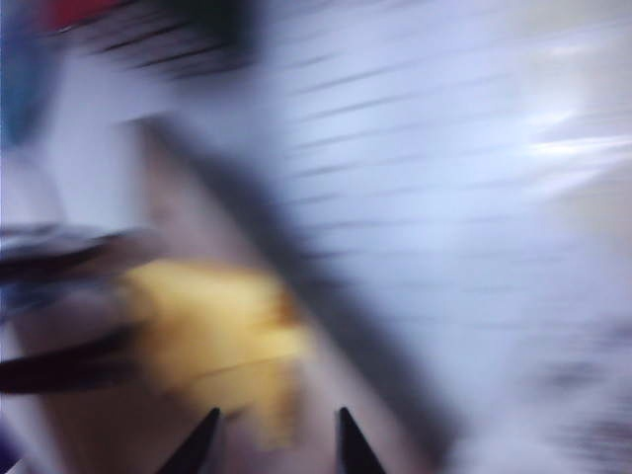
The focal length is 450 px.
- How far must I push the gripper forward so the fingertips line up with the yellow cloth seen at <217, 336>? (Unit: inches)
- Around 2.3 in forward.
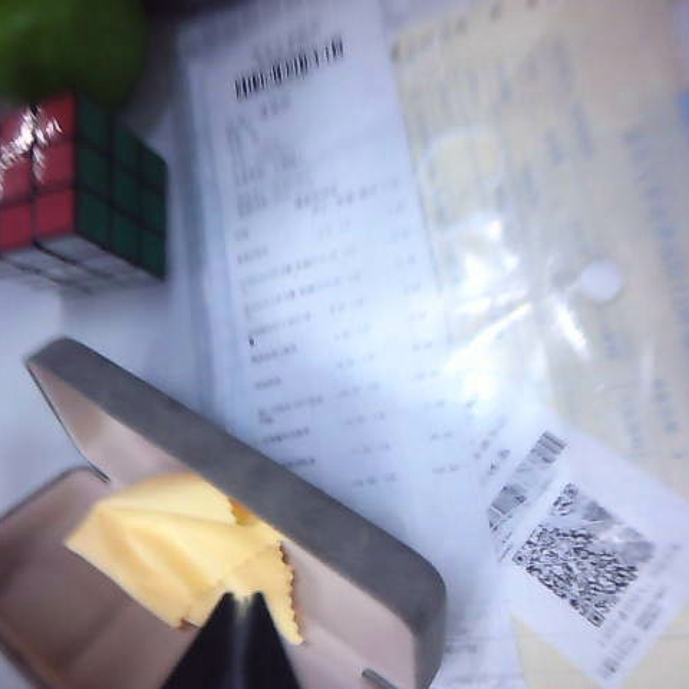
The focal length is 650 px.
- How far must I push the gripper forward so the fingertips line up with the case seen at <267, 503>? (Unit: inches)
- Around 2.8 in forward.
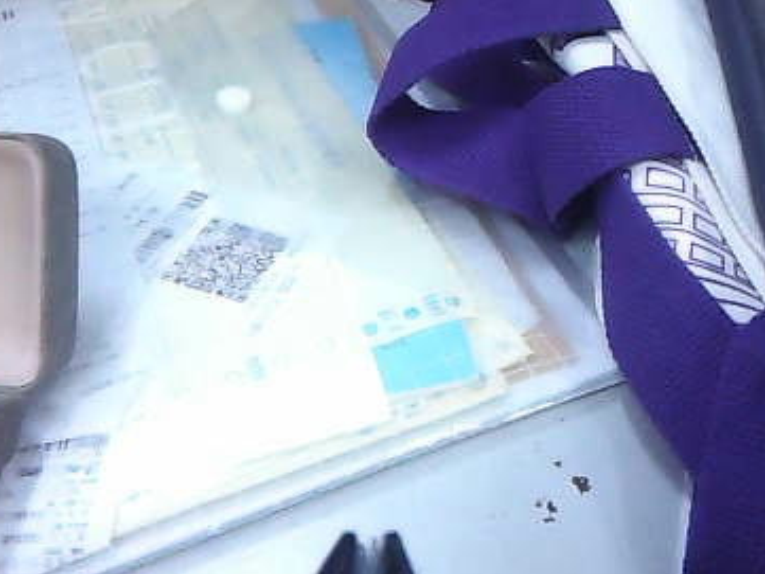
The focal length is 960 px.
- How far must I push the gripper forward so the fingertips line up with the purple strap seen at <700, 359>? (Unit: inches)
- Around 4.5 in forward.
